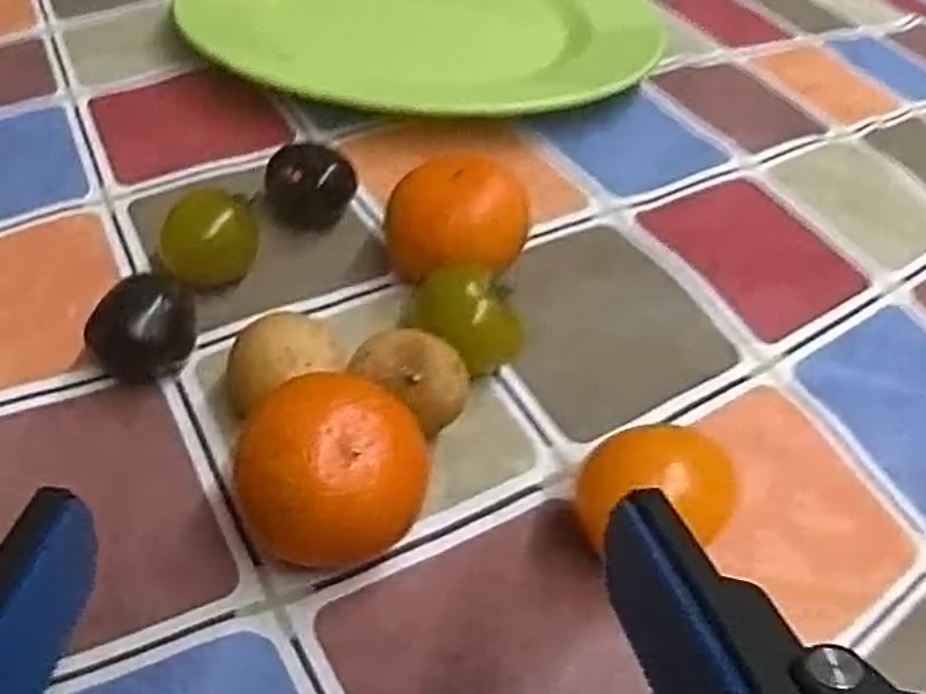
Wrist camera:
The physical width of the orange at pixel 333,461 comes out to 3.8 centimetres.
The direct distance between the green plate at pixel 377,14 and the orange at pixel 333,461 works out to 26.5 centimetres.
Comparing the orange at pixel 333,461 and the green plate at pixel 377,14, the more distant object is the green plate.
